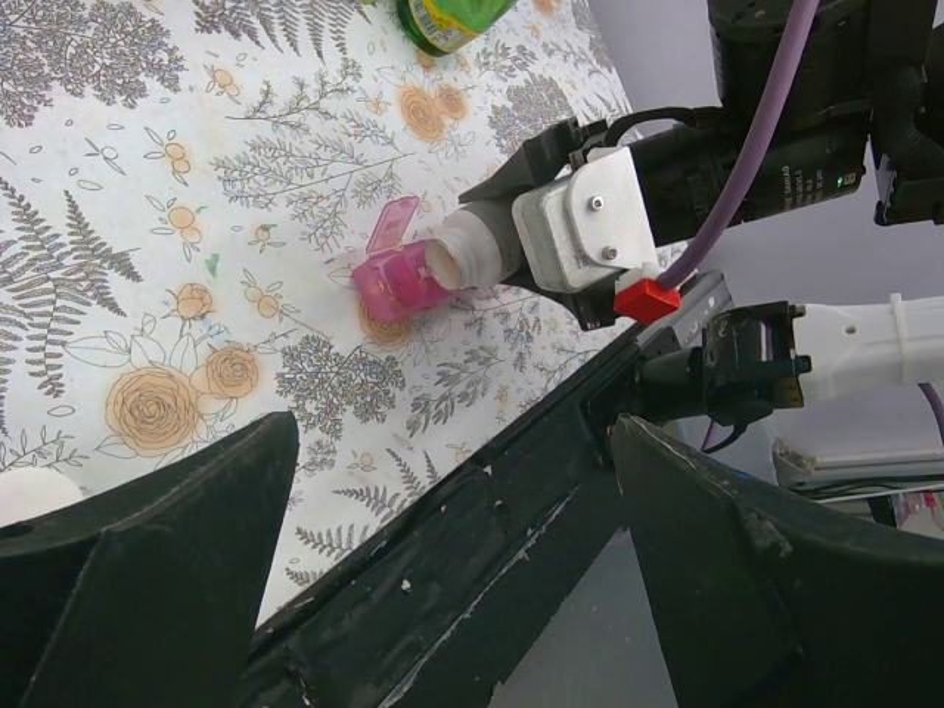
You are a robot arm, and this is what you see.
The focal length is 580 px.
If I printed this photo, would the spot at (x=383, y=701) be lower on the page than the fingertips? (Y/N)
Y.

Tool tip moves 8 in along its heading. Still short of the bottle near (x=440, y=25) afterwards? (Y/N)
Y

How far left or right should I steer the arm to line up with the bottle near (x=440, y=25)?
0.016 m to the left, more or less.

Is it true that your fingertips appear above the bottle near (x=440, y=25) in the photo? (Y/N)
N.

